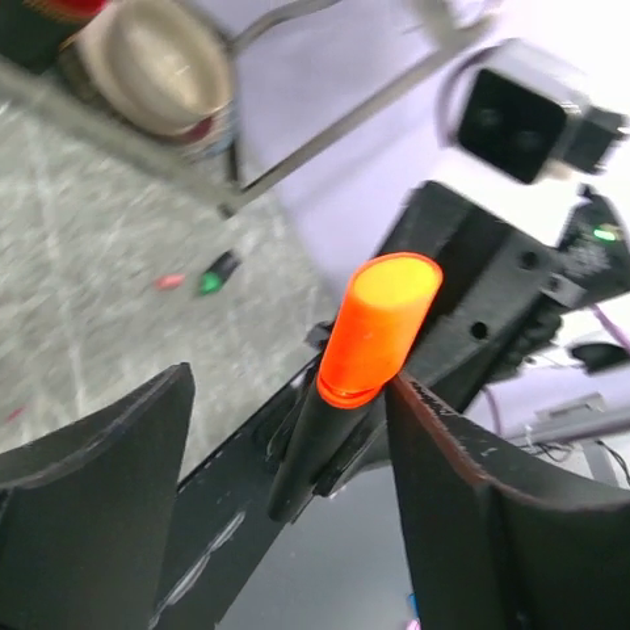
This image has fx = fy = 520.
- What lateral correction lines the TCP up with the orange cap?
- 25 mm right
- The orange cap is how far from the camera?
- Roughly 116 mm
